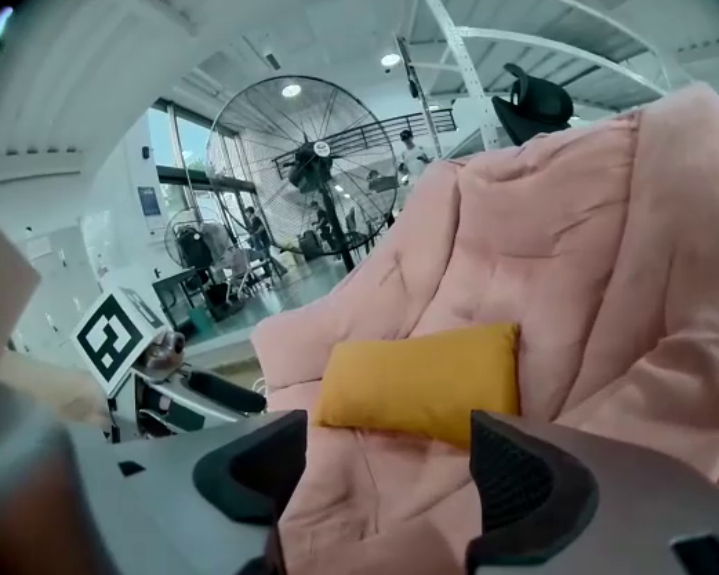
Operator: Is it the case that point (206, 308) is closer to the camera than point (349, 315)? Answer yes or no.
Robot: No
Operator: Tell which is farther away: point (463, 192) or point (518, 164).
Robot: Point (463, 192)
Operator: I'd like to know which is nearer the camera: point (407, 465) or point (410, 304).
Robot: Point (407, 465)
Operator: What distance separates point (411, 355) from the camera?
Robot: 29.1 centimeters
